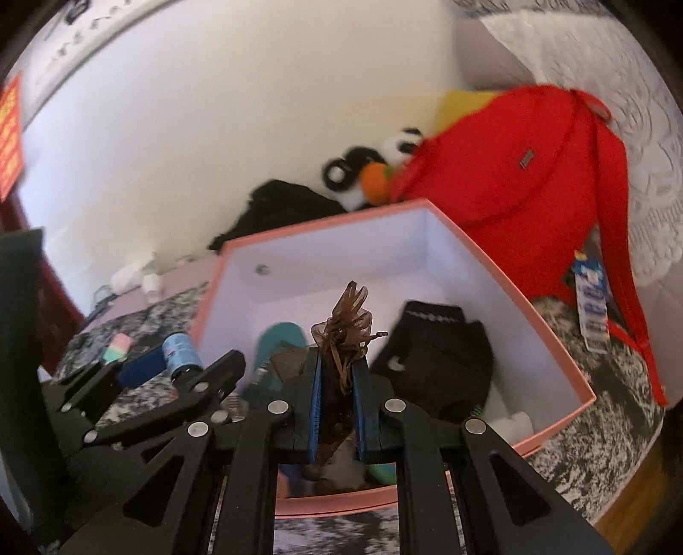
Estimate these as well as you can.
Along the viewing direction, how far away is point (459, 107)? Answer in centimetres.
approx. 50.0 cm
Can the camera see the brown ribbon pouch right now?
yes
